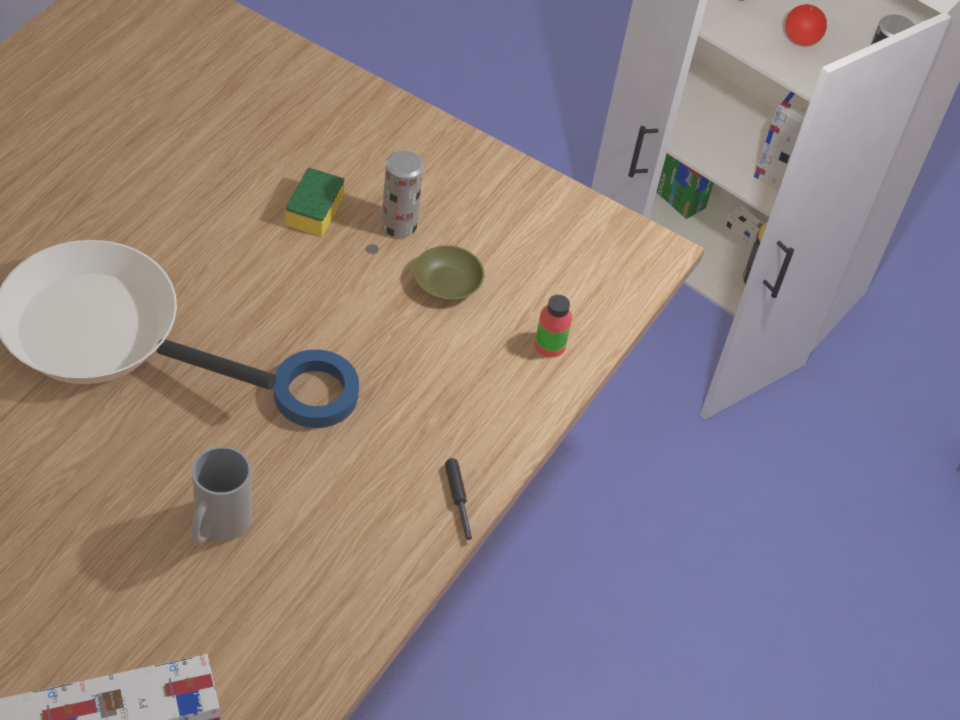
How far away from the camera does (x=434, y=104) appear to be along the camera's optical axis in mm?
3701

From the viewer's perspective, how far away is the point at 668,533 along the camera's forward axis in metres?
3.070

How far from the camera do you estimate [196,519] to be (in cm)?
200.3

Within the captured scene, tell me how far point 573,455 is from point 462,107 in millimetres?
948

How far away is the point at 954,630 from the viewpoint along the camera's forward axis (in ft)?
9.860

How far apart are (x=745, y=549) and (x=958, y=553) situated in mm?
407

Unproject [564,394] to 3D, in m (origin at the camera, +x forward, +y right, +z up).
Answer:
(2.283, 0.116, -0.047)

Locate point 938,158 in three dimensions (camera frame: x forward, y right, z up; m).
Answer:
(3.759, 1.035, 0.455)

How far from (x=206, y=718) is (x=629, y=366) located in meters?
1.666

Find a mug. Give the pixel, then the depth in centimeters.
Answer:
[225, 507], 202.6 centimeters

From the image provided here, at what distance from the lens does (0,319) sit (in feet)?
7.273

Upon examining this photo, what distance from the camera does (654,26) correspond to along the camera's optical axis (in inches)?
116.10

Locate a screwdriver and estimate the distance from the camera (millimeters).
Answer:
(458, 492), 2146 millimeters

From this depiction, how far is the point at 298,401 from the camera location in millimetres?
2201

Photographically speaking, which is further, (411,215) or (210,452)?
(411,215)

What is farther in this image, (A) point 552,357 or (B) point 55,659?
(A) point 552,357

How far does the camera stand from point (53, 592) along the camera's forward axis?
6.627 feet

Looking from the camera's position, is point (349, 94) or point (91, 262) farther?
point (349, 94)

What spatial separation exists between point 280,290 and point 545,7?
1.810m
